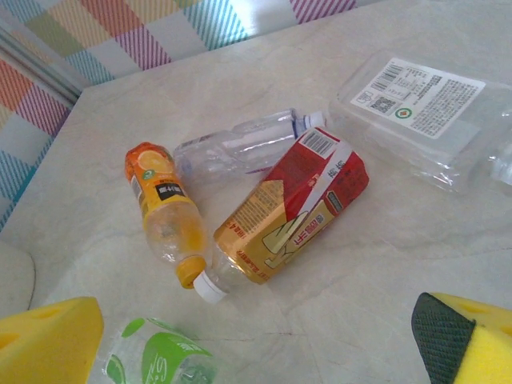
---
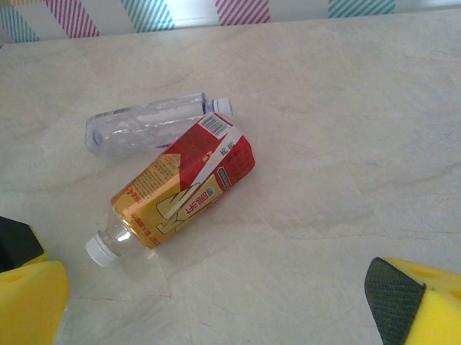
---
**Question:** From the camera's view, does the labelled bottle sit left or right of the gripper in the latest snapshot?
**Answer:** Left

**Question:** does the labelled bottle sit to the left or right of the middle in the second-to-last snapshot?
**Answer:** Left

